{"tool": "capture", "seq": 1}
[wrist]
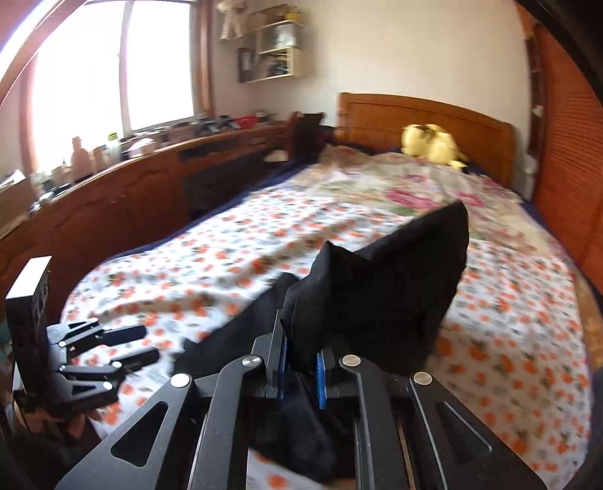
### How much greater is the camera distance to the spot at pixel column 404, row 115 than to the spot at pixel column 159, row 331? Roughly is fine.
About 1.09 meters.

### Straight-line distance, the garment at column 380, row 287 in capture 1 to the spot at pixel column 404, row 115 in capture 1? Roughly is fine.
It comes to 1.83 meters.

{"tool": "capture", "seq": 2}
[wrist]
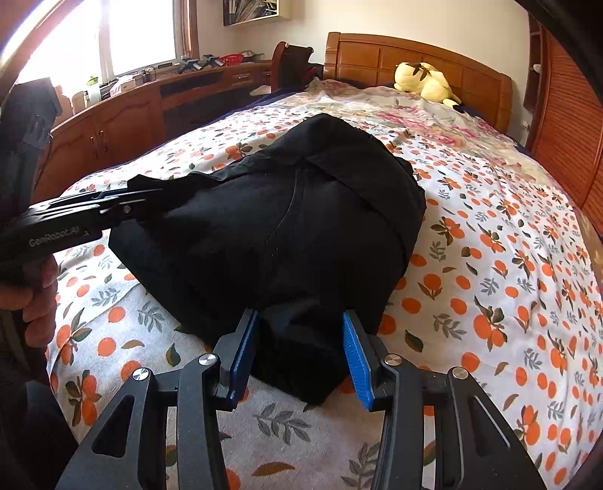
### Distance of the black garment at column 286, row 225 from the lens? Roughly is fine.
Close to 0.15 meters.

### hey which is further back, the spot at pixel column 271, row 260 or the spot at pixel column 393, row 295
The more distant is the spot at pixel column 393, row 295.

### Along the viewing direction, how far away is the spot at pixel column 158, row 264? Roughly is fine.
Approximately 0.15 meters.

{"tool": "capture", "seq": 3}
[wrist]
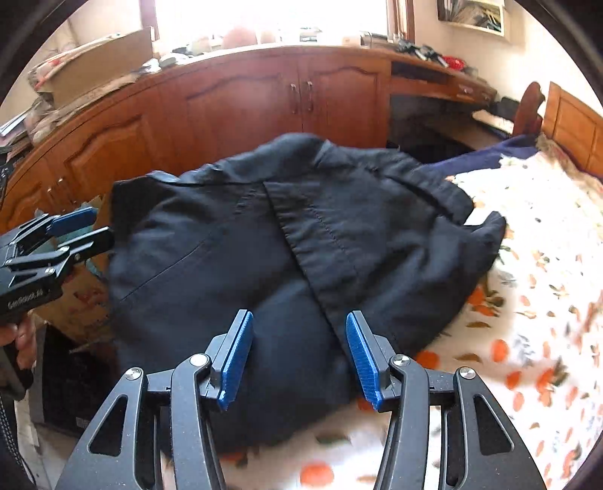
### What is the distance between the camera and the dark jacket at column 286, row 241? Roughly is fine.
Depth: 0.15 meters.

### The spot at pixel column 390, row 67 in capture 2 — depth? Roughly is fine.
Roughly 1.17 meters.

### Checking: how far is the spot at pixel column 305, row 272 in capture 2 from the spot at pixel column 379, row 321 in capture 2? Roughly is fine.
Roughly 0.06 meters in a straight line.

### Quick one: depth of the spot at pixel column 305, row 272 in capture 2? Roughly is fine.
Roughly 0.13 meters from the viewpoint.

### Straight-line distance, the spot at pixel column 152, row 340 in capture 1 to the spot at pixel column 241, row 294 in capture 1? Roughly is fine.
Around 0.18 meters, point to point.

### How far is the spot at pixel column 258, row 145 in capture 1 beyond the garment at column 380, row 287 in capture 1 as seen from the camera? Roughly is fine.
Depth difference is 1.37 meters.

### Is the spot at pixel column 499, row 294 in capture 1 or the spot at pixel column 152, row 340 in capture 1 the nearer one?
It's the spot at pixel column 152, row 340 in capture 1.

